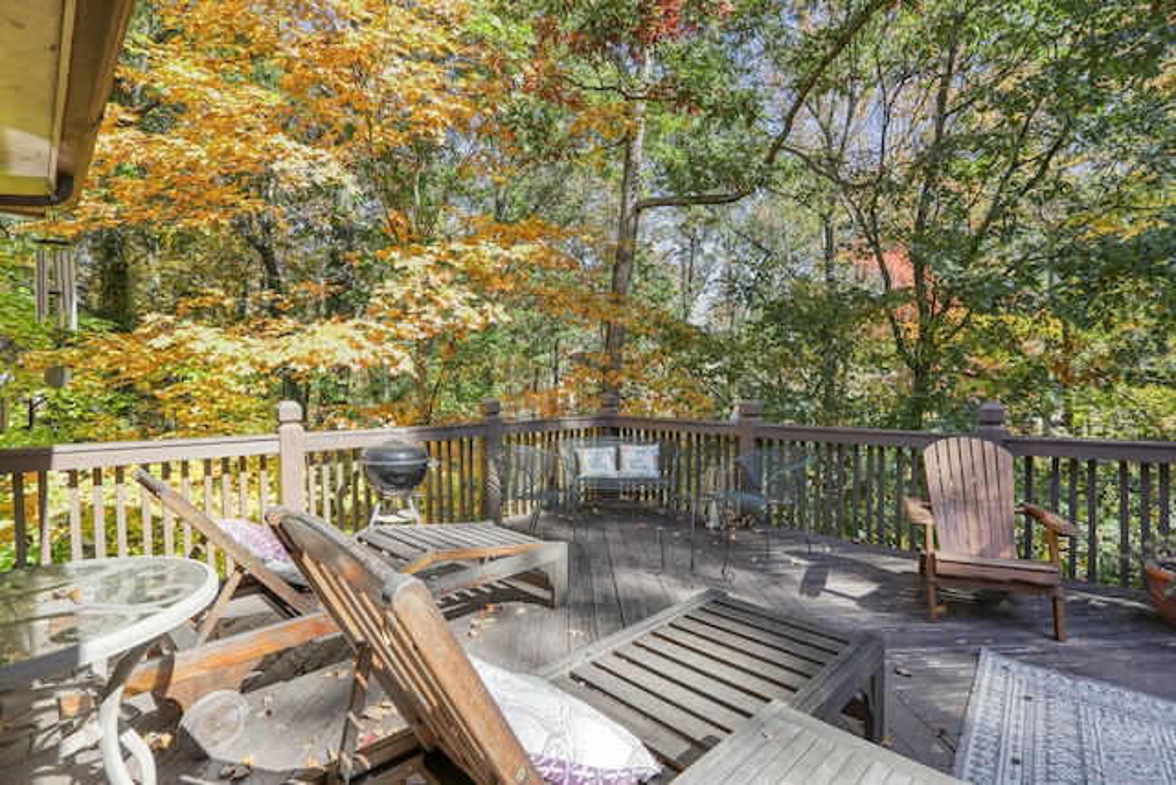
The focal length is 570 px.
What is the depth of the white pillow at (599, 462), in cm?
507.4
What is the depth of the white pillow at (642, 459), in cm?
514.3
